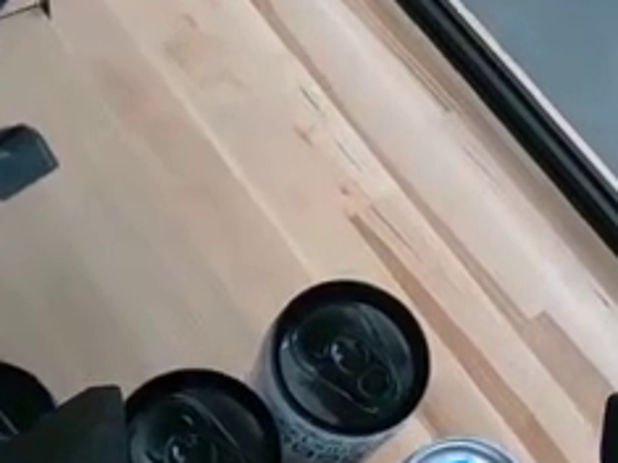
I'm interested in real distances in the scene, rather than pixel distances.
Find the distance between the point at (x=117, y=198) and the point at (x=598, y=209). Roughly is fine. Answer in a sentence. Answer: That's roughly 31 cm.
Estimate, in the real 3D scene, the distance from the point at (x=337, y=153) to the point at (x=553, y=130). Roughly is fine. Tell me briefly. Answer: 15 cm
From the camera's point of view, which is nearer: the point at (x=598, y=209) or the point at (x=117, y=198)? Tell me briefly. Answer: Going with the point at (x=117, y=198).
Give the depth of the point at (x=111, y=190) relative to the camera. Roughly is fine. Tell me briefly. Answer: Close to 47 cm.
The point at (x=422, y=114) to the point at (x=111, y=190), how far? Roughly is fine. Tell me briefly. Answer: About 23 cm.
At what distance from the camera does the point at (x=553, y=130) appear? Roughly is fine. Tell me briefly. Answer: Approximately 59 cm.
Is the camera more than 120 cm away from the point at (x=422, y=114)? Answer: no
What's the depth to the point at (x=337, y=153)? Roughly is fine. Tell me briefly. Answer: 56 cm from the camera.
